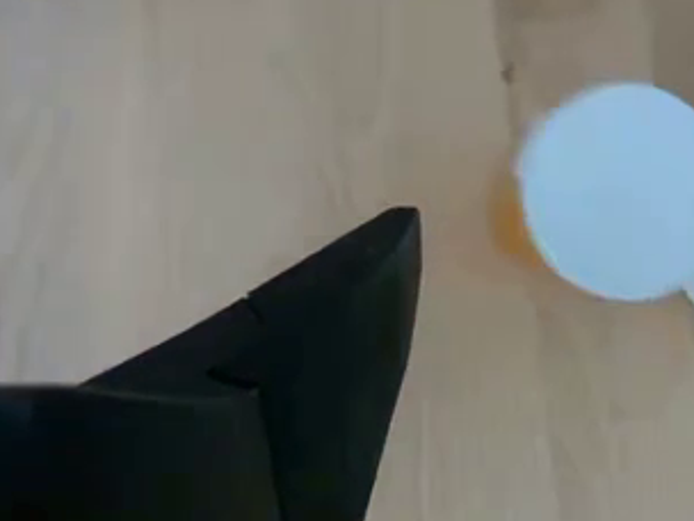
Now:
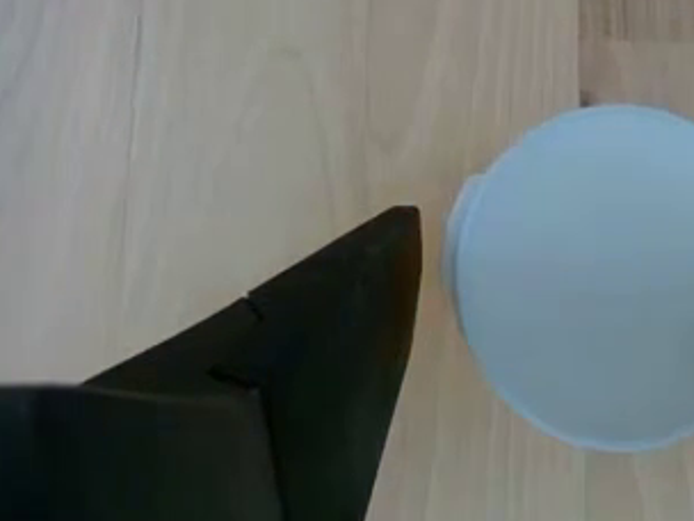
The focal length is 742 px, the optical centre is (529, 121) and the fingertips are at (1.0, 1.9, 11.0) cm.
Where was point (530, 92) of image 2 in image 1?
[465, 70]
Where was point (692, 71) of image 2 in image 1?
[591, 38]
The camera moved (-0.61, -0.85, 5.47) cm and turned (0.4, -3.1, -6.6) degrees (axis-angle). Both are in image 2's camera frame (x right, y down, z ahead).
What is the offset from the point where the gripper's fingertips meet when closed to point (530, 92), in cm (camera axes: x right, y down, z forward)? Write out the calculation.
In image 1: (465, 70)
Lens distortion: small
Corrected for the turn = (465, 70) rotated by (-0.4, 3.1, 6.6) degrees = (511, 71)
Shift in y = 71 − 92 = -21 px
Pixels from centre = 71 − 121 = -50 px
Depth = (focal length × move down − pixels from centre × move ahead) / shift = (742 × (-0.85) − (-50) × 5.47) / (-21) = (-630.7 − (-273.5)) / (-21) = -357.2 / (-21) = 17.0 cm
Right of the camera = (x − centre x) × depth / focal length = (530 − 529) × 17.0 / 742 = 0.0 cm
Down from the camera = (y − centre y) × depth / focal length = (92 − 121) × 17.0 / 742 = -0.7 cm
From the fingertips = (right, down, depth) − fingertips = (0.0, -0.7, 17.0) − (1.0, 1.9, 11.0) = (-1.0, -2.6, 6.0) cm
Between the fingers? no
